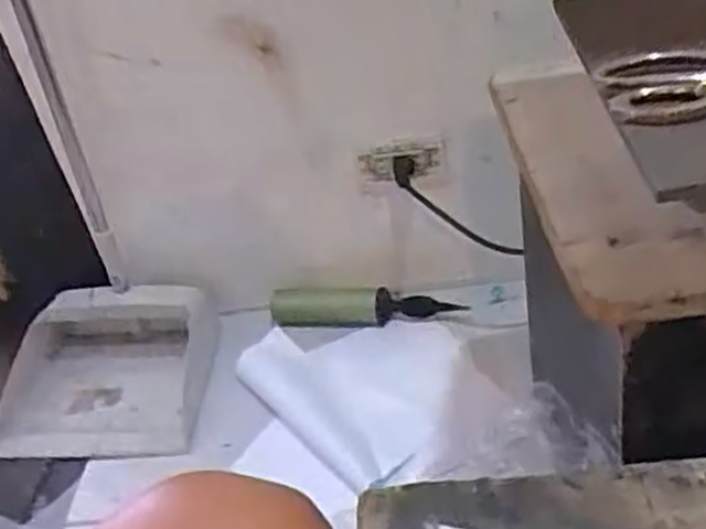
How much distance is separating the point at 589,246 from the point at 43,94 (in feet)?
2.50

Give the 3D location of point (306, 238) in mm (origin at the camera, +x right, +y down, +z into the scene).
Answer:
(-65, -36, 1178)

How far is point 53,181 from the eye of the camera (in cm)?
121.6

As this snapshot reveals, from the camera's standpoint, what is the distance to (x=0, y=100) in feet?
3.70

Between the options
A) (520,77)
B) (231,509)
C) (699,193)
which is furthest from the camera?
(520,77)

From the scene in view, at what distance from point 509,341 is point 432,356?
0.11 meters

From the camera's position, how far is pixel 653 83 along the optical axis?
16.94 inches

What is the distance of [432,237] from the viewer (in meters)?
1.13

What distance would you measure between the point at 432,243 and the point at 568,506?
2.355 ft

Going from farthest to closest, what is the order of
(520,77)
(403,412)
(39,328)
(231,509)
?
(39,328) → (403,412) → (520,77) → (231,509)

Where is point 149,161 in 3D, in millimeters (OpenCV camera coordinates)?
(-256, -130, 1081)

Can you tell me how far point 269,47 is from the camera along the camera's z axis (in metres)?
1.02

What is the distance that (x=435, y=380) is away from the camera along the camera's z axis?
1070 millimetres

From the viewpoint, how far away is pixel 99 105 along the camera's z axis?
1.03m

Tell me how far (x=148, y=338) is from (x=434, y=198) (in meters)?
0.44

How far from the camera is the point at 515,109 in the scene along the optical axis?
30.13 inches

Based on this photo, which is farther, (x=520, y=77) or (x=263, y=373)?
(x=263, y=373)

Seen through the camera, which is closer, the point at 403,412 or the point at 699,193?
the point at 699,193

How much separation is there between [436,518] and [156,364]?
0.81 metres

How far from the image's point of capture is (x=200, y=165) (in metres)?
1.09

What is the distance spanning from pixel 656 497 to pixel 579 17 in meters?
0.34

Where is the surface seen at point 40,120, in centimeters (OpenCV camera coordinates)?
(-39.6, -18.2, 109.3)

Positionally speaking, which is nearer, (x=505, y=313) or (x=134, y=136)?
(x=134, y=136)
